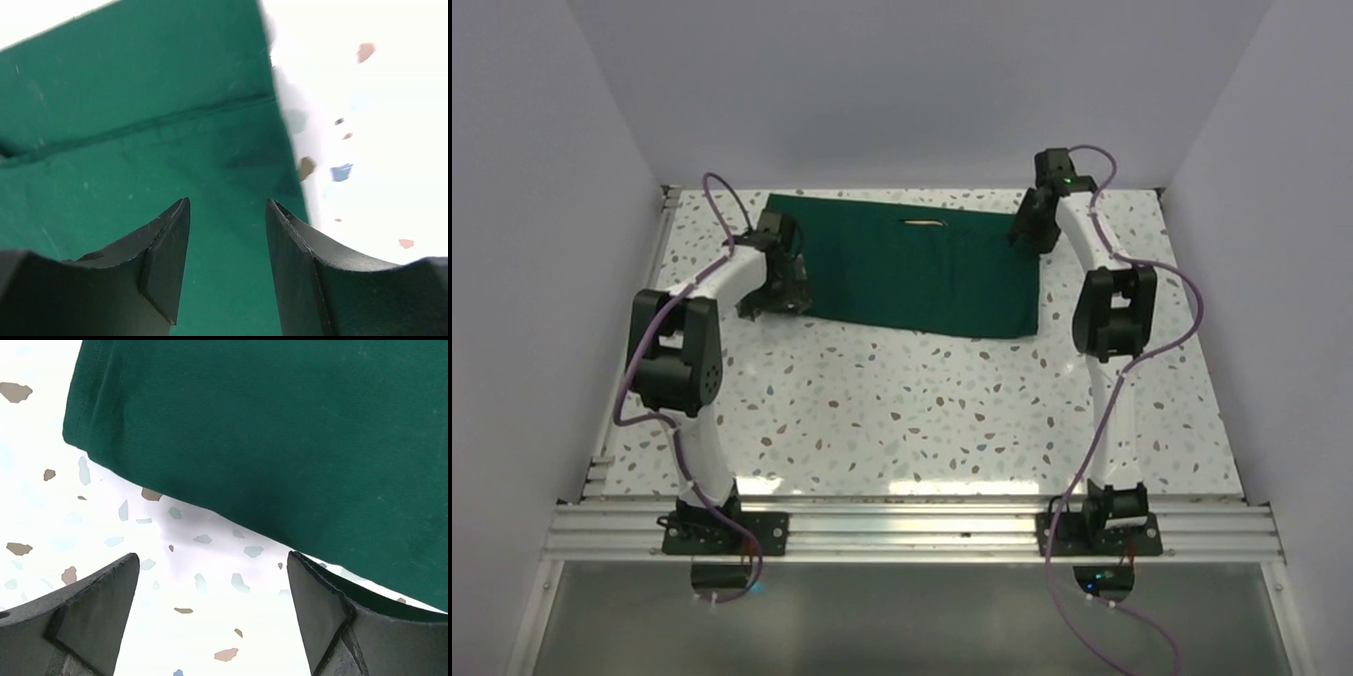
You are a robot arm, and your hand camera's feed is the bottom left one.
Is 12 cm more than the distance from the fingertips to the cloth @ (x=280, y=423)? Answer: yes
